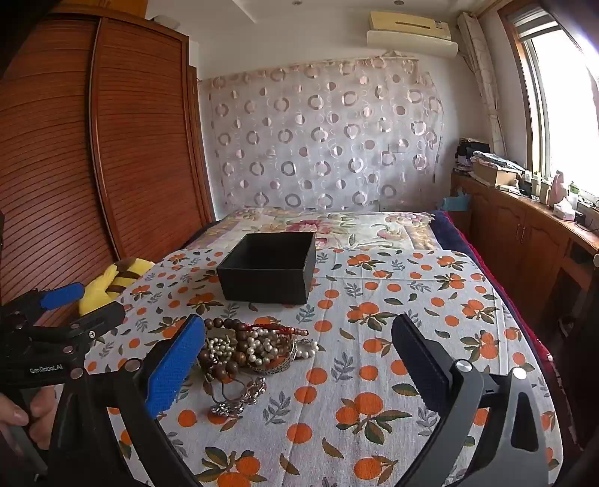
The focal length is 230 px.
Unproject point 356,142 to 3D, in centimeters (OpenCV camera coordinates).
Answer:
(53.4, -100.8, 190.2)

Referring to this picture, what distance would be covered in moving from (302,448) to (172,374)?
0.470 feet

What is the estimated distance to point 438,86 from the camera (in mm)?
1437

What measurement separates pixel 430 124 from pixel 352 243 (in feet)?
5.206

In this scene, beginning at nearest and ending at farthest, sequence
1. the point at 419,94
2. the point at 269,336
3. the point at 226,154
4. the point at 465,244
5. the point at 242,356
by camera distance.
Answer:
the point at 242,356 → the point at 269,336 → the point at 465,244 → the point at 419,94 → the point at 226,154

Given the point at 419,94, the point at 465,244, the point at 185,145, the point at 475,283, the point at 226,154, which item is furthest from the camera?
the point at 226,154

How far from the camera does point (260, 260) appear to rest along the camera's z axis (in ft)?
1.388

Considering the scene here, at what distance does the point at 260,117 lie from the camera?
6.358 feet

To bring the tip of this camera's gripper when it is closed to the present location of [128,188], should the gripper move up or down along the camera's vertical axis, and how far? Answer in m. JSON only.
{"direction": "up", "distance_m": 0.329}

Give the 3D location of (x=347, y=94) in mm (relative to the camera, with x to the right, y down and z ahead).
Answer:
(446, -1438, 1699)

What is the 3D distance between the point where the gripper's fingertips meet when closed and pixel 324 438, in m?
0.122

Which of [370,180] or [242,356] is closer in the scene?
[242,356]

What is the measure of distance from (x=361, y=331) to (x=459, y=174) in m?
2.167

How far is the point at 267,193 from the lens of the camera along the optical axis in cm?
228.3

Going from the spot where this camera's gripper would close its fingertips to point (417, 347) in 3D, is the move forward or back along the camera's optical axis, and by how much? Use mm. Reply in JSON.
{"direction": "back", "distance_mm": 52}

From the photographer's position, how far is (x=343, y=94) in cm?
170.6

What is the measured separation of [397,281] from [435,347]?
0.934 ft

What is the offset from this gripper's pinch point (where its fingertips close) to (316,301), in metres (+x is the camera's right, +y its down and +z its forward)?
(0.024, 0.032, 0.189)

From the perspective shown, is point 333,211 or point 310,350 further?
point 333,211

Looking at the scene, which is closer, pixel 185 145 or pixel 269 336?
pixel 269 336

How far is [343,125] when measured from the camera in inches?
72.82

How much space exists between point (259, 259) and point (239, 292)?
0.110 meters

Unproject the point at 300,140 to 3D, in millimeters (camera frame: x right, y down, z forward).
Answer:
(23, -1055, 1986)

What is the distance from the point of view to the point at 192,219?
1328mm

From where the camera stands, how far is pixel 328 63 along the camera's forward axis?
158.3 centimetres

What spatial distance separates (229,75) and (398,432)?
266.2 centimetres

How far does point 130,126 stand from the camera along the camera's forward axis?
0.747 metres
